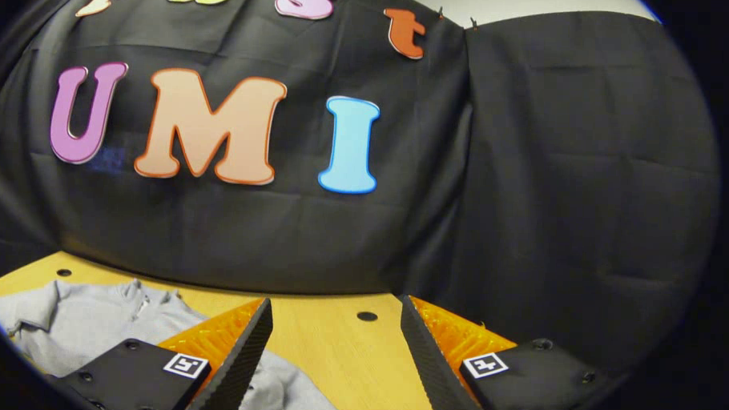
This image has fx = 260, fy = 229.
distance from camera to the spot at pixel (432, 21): 35.1 inches
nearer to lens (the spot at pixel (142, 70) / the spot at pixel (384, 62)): The spot at pixel (142, 70)
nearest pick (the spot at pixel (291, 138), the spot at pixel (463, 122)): The spot at pixel (291, 138)
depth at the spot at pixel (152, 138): 17.7 inches
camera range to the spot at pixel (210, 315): 17.7 inches
